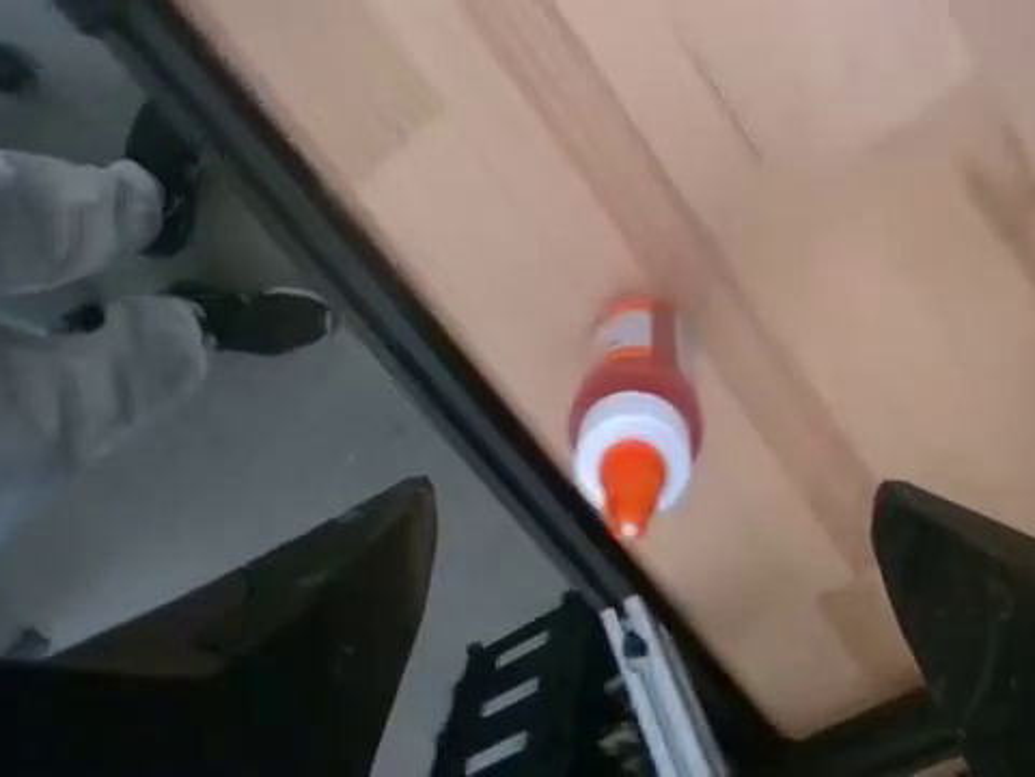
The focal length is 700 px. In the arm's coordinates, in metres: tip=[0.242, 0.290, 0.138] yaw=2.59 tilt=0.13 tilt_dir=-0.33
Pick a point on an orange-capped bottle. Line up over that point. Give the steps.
Orange-capped bottle: at (630, 421)
Spot straight below the gripper: (688, 287)
Gap right in the picture ≈ -0.011 m
Gap up in the picture ≈ -0.008 m
Picture right, in the arm's axes = (cos(yaw), sin(yaw)) = (cos(2.59), sin(2.59)) = (-0.852, 0.524)
Picture up, in the arm's axes = (-sin(yaw), cos(yaw)) = (-0.524, -0.852)
Move = gap right * picture right + gap up * picture up = -0.011 * (-0.852, 0.524) + (-0.008) * (-0.524, -0.852) = (0.014, 0.001) m
Goal = tip + move = (0.242, 0.290) + (0.014, 0.001) = (0.256, 0.291) m
Length of the move = sqrt(0.014^2 + 0.001^2) = 0.014 m
Lined up before the move (within 0.02 m)? 0.014 < 0.02, so yes
